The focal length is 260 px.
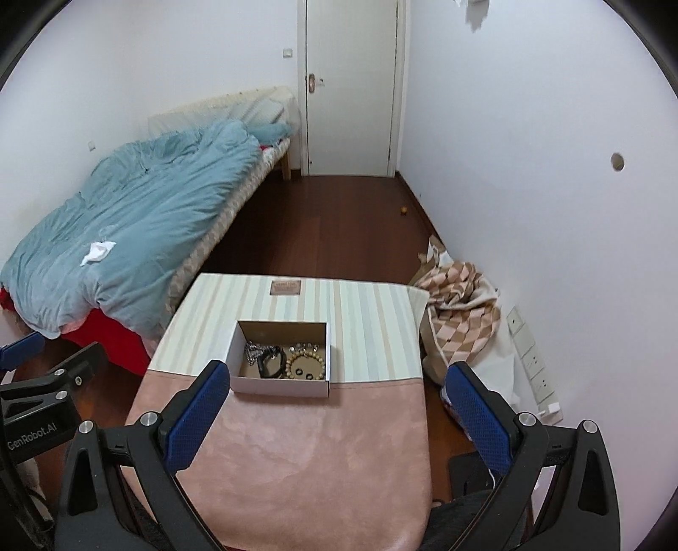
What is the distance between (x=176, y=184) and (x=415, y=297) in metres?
0.984

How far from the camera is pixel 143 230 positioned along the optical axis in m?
0.576

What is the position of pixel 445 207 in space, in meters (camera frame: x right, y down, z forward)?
(0.630, -0.470, 1.378)

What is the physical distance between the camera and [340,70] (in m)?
1.680

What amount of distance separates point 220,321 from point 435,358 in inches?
26.51

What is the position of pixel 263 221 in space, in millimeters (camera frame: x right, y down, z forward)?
(-525, -475, 1767)

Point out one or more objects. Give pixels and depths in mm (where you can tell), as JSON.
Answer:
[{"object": "shallow white cardboard box", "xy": [279, 386], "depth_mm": 402}, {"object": "black band", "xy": [270, 365]}, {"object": "wooden bead bracelet", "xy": [307, 365]}, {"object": "silver chain", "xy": [253, 351]}]

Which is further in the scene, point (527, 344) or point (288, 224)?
point (288, 224)

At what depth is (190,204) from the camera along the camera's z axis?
2.478 feet

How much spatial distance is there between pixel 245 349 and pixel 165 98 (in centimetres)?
272.7

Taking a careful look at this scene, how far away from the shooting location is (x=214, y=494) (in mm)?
288

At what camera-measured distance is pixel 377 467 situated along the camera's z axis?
342 millimetres

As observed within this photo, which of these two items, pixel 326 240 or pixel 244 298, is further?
pixel 326 240

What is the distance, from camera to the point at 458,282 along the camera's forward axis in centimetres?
90.5

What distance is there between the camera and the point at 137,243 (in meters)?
0.535

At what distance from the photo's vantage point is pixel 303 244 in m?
1.555

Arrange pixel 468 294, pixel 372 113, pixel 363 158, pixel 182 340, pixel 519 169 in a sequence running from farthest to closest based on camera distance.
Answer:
pixel 363 158 > pixel 372 113 > pixel 468 294 > pixel 519 169 > pixel 182 340

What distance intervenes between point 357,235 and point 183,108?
2087 mm
